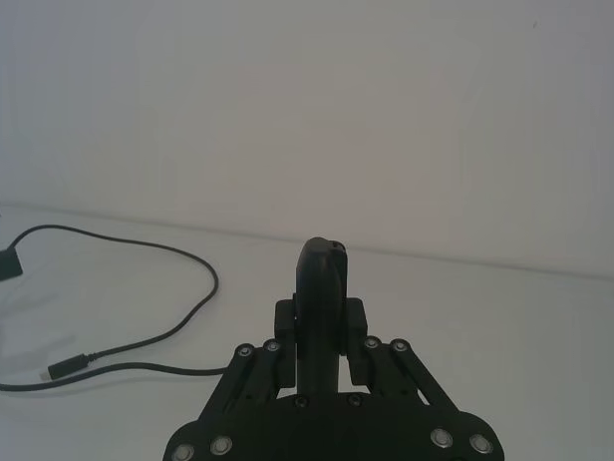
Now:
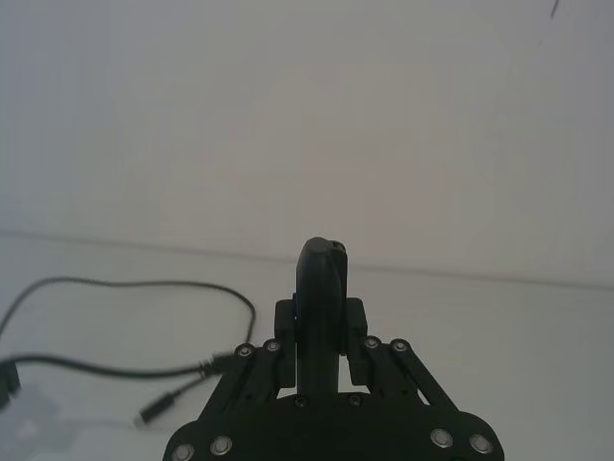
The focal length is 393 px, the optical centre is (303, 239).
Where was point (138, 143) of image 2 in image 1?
[121, 107]
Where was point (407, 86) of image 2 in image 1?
[400, 60]
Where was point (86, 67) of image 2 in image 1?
[66, 22]
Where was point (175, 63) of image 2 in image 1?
[162, 23]
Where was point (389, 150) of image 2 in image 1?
[379, 126]
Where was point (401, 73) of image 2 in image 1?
[395, 46]
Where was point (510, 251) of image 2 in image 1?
[494, 235]
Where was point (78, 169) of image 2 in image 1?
[57, 132]
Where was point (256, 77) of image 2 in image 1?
[246, 43]
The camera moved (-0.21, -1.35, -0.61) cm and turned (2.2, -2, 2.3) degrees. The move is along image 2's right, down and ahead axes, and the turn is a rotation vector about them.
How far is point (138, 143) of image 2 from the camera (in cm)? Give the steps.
Same point in image 1: (121, 107)
Lens distortion: small
With the camera's turn undone = (121, 107) rotated by (-2.2, 2, -2.3) degrees = (135, 132)
Disparity in y = 132 - 143 = -11 px
Pixels from centre = 132 - 239 = -107 px
Depth = (focal length · move down - pixels from centre · move ahead) / disparity = (393 · (-1.35) - (-107) · (-0.61)) / (-11) = (-530.55 - 65.27) / (-11) = -595.82 / (-11) = 54.2 cm
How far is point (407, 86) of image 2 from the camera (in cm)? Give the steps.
Same point in image 1: (400, 60)
Lens distortion: small
With the camera's turn undone = (400, 60) rotated by (-2.2, 2, -2.3) degrees = (406, 72)
Disparity in y = 72 - 86 = -14 px
Pixels from centre = 72 - 239 = -167 px
Depth = (focal length · move down - pixels from centre · move ahead) / disparity = (393 · (-1.35) - (-167) · (-0.61)) / (-14) = (-530.55 - 101.87) / (-14) = -632.42 / (-14) = 45.2 cm
